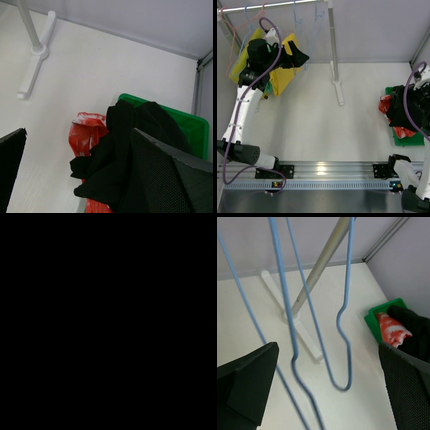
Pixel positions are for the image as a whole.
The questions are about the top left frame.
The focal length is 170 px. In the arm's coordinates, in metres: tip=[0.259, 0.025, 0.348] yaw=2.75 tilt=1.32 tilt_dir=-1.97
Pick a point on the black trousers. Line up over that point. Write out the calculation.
Black trousers: at (120, 137)
Going straight down, the gripper lands at: (74, 162)
Error right in the picture ≈ 0.064 m
Error up in the picture ≈ 0.021 m
Picture right, in the arm's axes = (cos(yaw), sin(yaw)) = (cos(2.75), sin(2.75)) = (-0.924, 0.382)
Picture up, in the arm's axes = (-sin(yaw), cos(yaw)) = (-0.382, -0.924)
Move = error right · picture right + error up · picture up = 0.064 · (-0.924, 0.382) + 0.021 · (-0.382, -0.924) = (-0.067, 0.005) m
Goal = tip + move = (0.259, 0.025) + (-0.067, 0.005) = (0.192, 0.030) m
Distance to move = √((-0.067)² + 0.005²) = 0.067 m
Lined up before the move (within 0.02 m)? 0.067 ≥ 0.02, so no
